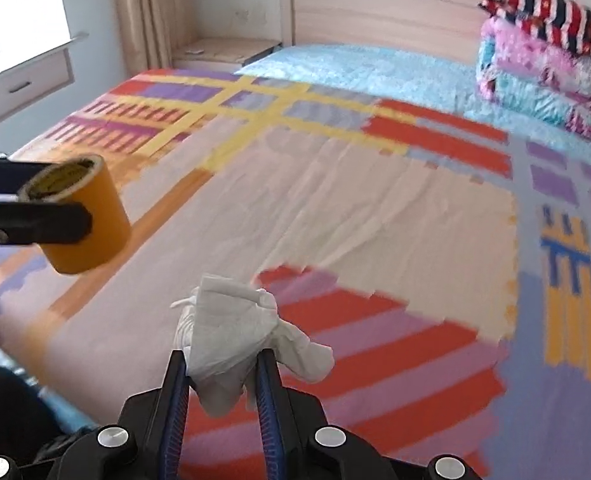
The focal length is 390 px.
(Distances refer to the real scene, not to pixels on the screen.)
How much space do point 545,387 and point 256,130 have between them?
37.4 centimetres

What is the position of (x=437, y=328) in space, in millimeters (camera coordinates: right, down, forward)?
(94, 55, 239)

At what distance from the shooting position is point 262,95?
50.6 cm

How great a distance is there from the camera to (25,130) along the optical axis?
1315mm

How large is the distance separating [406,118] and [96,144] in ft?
1.254

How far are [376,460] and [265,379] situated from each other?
40 mm

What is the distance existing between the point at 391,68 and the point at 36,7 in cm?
168.6

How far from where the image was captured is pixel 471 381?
210 millimetres

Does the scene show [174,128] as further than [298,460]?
Yes

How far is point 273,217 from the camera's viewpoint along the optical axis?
0.315 m

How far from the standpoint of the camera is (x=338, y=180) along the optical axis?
0.355 meters

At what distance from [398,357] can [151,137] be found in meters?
0.358

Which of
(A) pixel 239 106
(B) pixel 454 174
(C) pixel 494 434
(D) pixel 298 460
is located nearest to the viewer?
(D) pixel 298 460

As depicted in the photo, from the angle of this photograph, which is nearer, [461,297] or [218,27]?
[461,297]

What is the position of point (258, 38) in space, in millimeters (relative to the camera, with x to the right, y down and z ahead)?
(-175, -1177, 2062)

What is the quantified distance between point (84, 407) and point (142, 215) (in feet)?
0.551

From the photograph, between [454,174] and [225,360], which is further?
[454,174]

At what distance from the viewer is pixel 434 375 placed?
0.213 meters

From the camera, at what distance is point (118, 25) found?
157.5 cm

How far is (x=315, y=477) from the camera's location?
2.69 inches

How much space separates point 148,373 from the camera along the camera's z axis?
207mm

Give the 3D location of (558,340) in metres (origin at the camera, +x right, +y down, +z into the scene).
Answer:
(0.195, 0.065, 0.229)

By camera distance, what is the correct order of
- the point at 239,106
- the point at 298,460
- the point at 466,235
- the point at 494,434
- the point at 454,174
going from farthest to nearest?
the point at 239,106 → the point at 454,174 → the point at 466,235 → the point at 494,434 → the point at 298,460
